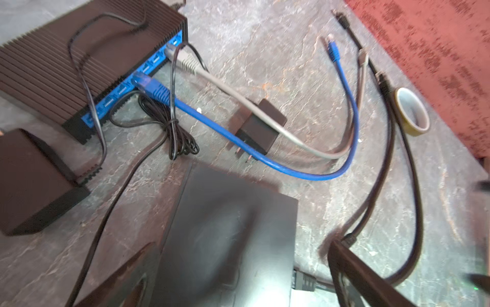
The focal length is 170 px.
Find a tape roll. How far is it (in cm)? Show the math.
Position in the image: (412, 111)
Opposite edges: (405, 87), (420, 134)
Span in pixels = sqrt((420 - 405)^2 + (134 - 87)^2) = 49 px
Real span: about 9.2 cm
Distance from the camera = focal length * real span / span in pixels = 170 * 9.2 / 49 = 31.9 cm
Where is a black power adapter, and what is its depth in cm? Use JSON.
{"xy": [261, 123], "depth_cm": 17.2}
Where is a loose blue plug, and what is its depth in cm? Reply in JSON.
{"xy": [332, 50], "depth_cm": 29.3}
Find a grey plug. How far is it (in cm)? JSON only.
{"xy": [182, 59], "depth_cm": 16.5}
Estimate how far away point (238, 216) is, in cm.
13.7
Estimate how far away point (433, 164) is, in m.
0.310
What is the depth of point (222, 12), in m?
0.241
